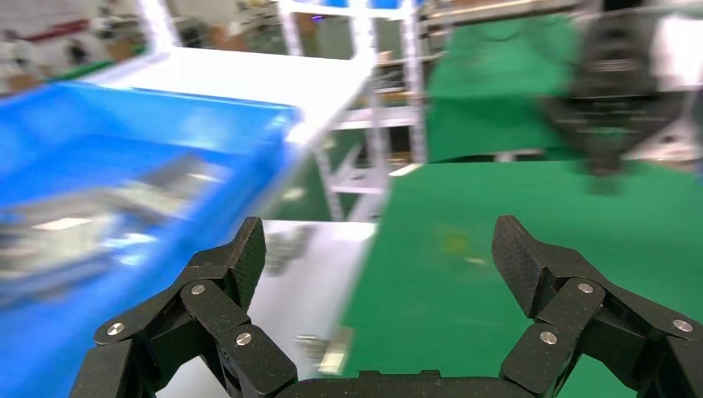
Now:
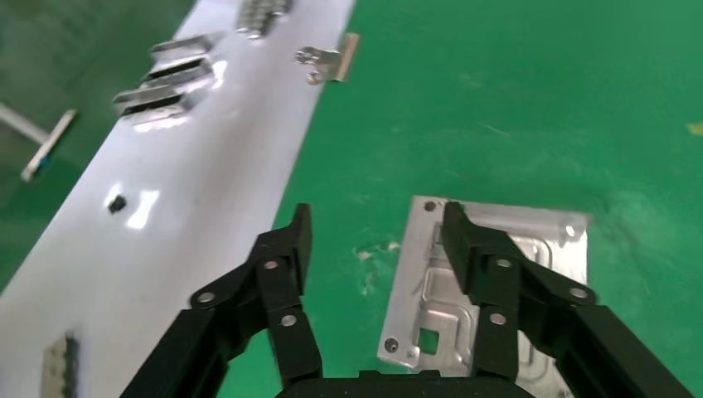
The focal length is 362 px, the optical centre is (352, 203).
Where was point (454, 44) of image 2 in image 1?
[464, 362]
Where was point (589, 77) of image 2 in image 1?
out of view
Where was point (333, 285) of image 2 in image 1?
out of view
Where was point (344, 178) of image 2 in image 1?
out of view
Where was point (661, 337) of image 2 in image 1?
out of view
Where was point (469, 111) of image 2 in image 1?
out of view
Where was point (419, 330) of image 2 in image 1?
out of view
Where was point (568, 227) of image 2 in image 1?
out of view
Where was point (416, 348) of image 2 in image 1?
out of view
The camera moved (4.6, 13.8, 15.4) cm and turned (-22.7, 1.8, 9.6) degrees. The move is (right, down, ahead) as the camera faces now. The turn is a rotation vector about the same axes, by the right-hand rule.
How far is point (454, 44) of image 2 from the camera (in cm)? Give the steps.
In image 1: (464, 362)
Lens distortion: small
With the camera's turn undone = (464, 362) rotated by (22.7, -1.8, -9.6) degrees = (455, 192)
Shift in y = 192 - 44 = 148 px
Pixels from centre = 192 - 203 = -11 px
Depth = (focal length * move down - pixels from centre * move ahead) / shift = (362 * 13.8 - (-11) * 15.4) / 148 = (4995.6 - (-169.4)) / 148 = 5165 / 148 = 34.9 cm
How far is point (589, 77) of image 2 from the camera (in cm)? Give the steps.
In image 1: out of view, so can't triangulate
Depth by eye ≈ 28.6 cm
